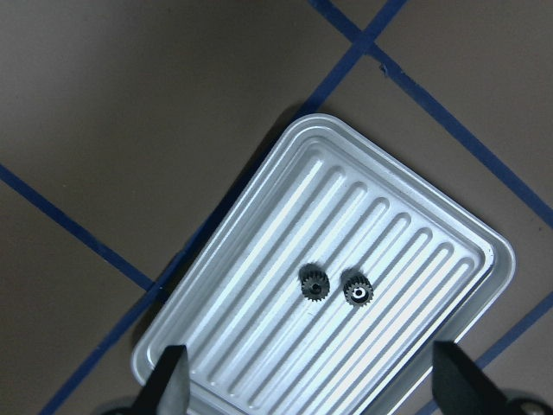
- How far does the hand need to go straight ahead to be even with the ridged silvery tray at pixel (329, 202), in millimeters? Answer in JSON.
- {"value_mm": 143}
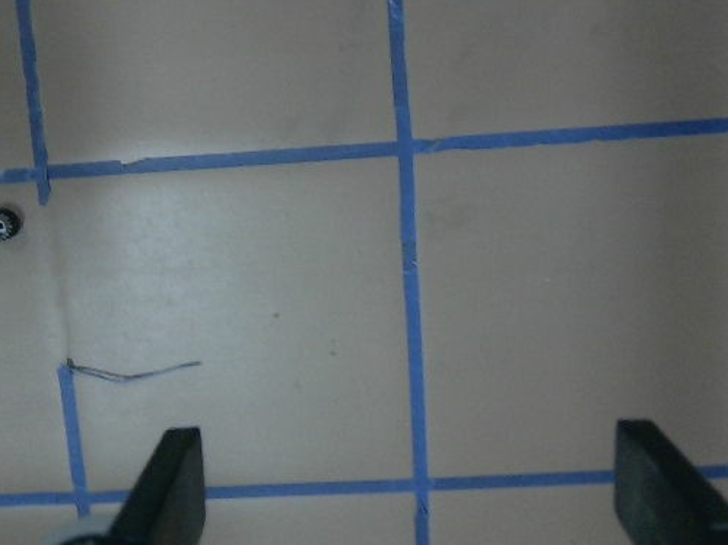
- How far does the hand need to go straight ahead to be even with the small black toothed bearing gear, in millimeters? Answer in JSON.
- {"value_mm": 305}
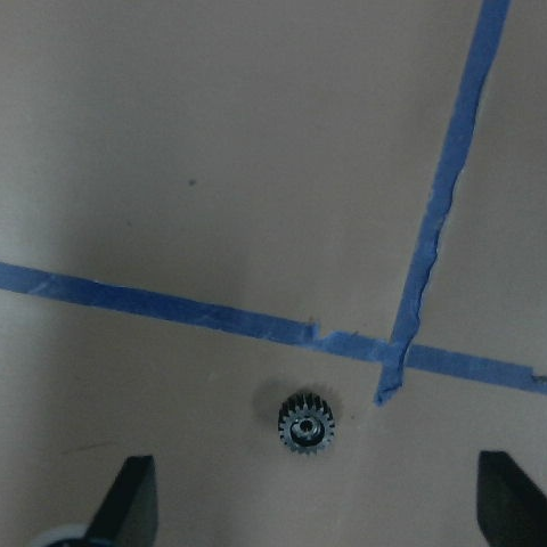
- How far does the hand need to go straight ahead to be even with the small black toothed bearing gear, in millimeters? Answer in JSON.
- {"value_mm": 42}
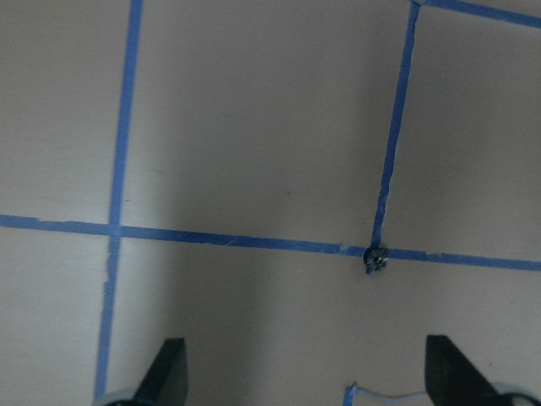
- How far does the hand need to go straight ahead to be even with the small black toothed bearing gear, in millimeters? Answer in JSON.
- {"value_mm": 223}
